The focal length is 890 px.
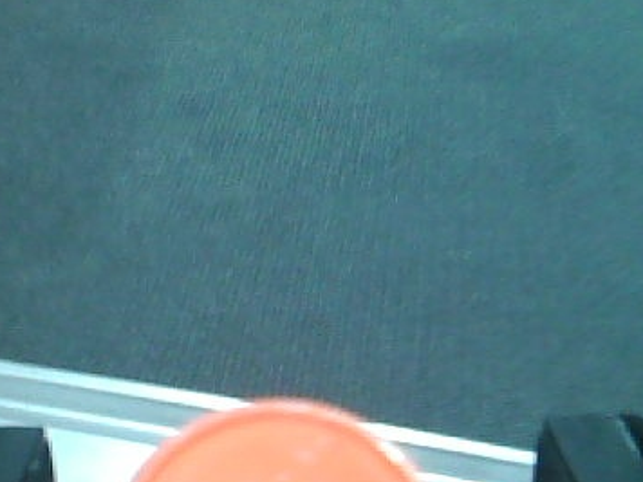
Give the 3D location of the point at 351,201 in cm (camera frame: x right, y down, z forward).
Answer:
(1.0, -1.3, 28.7)

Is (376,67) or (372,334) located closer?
(372,334)

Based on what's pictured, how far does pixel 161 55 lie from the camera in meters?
0.333

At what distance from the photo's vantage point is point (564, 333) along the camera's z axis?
25.6 centimetres

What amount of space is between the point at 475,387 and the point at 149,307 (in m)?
0.092

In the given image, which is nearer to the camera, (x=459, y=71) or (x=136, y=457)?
(x=136, y=457)

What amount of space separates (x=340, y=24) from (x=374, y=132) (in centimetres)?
7.0

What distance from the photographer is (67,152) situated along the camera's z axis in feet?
0.948

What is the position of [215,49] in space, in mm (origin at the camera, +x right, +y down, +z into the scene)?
(-40, -73, 339)

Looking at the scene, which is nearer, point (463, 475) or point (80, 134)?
point (463, 475)

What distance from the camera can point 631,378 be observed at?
24.7 cm

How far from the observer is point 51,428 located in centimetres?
21.1

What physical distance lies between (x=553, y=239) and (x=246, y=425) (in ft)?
0.612

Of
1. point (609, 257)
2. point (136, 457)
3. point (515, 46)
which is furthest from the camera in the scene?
point (515, 46)

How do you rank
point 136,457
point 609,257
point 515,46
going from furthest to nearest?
point 515,46, point 609,257, point 136,457

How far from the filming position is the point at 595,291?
0.879ft

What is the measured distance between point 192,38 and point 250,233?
0.352ft

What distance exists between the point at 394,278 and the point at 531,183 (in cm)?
6.8

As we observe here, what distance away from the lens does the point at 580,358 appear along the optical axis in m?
0.250

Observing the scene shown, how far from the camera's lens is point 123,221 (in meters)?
0.270

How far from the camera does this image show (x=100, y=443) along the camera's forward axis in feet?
0.687

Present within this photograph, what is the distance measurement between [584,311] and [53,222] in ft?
0.519

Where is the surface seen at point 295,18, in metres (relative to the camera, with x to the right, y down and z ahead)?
(-0.010, -0.090, 0.361)
